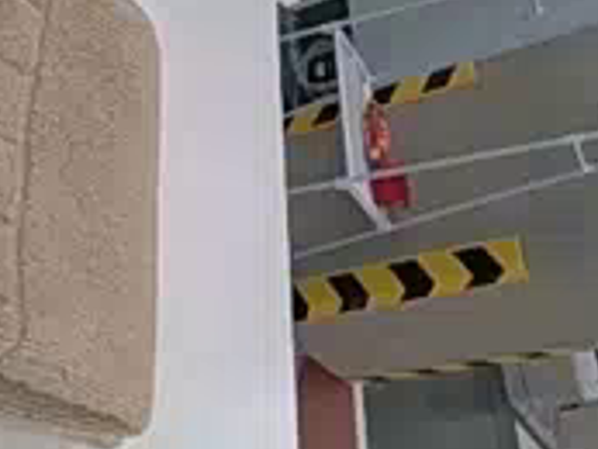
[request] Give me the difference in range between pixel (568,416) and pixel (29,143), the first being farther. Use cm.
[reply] Relative to pixel (29,143), pixel (568,416) is further back by 766 centimeters.
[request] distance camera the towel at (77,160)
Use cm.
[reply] The distance between the lens and the towel at (77,160) is 27 centimeters.
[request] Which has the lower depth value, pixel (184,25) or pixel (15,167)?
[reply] Measured from the camera, the closer of pixel (184,25) and pixel (15,167) is pixel (15,167).
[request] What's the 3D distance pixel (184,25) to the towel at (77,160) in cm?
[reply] Going straight from pixel (184,25) to the towel at (77,160) covers 23 centimeters.
